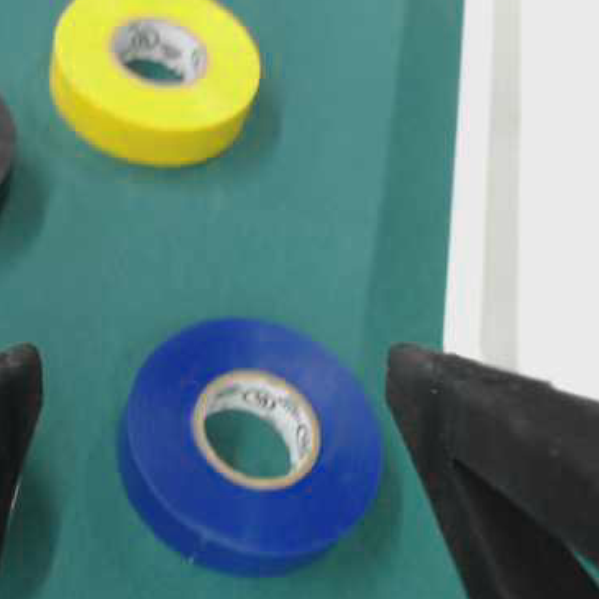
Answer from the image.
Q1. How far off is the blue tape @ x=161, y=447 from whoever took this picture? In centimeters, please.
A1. Roughly 29.2 cm

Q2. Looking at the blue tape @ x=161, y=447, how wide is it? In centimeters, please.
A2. Roughly 7.6 cm

